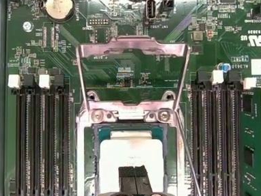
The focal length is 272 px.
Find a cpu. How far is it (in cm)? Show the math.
Position in the image: (129, 153)
Edge pixels: (99, 165), (163, 163)
Apparent size = √((163 − 99)² + (165 − 163)²) = 64 px
Real size ≈ 4.4 cm
Distance = focal length × real size / apparent size = 272 × 4.4 / 64 = 18.7 cm
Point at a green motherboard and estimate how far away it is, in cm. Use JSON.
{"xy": [104, 14], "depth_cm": 19.8}
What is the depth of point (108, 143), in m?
0.185
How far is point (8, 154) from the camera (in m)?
0.191
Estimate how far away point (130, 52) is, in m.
0.194
